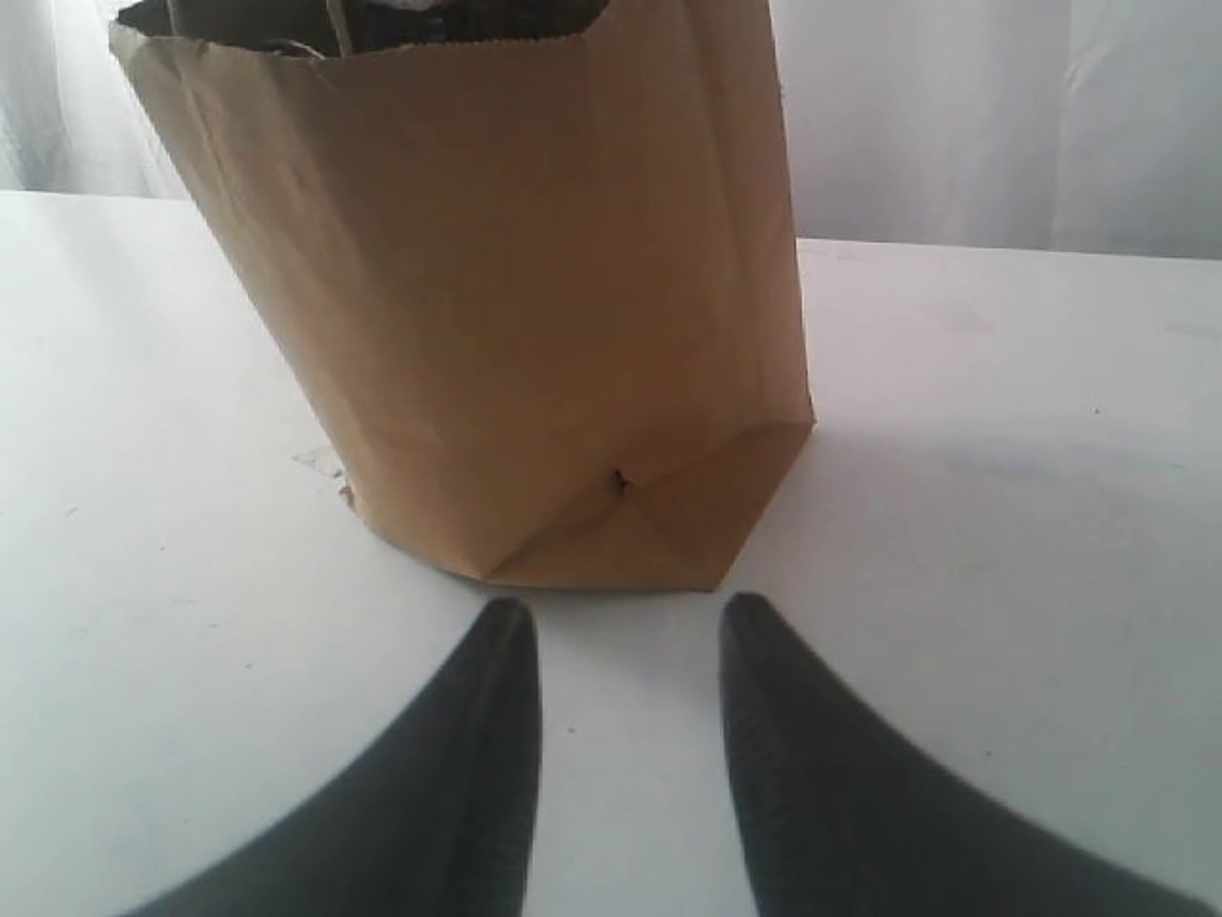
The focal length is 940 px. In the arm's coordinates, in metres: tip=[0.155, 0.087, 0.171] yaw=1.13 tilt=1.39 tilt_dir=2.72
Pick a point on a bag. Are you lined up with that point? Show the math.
Bag: at (514, 287)
Going straight down, the gripper lands: below the image
Error right in the image ≈ -0.033 m
Error up in the image ≈ 0.194 m
Image right, in the arm's axes = (cos(yaw), sin(yaw)) = (cos(1.13), sin(1.13)) = (0.427, 0.904)
Image up, in the arm's axes = (-sin(yaw), cos(yaw)) = (-0.904, 0.427)
Move = error right × image right + error up × image up = -0.033 × (0.427, 0.904) + 0.194 × (-0.904, 0.427) = (-0.189, 0.053) m
New position = tip + move = (0.155, 0.087) + (-0.189, 0.053) = (-0.034, 0.140) m
Length of the move = √((-0.189)² + 0.053²) = 0.196 m
Lined up (within 0.02 m)? 0.196 ≥ 0.02, so no
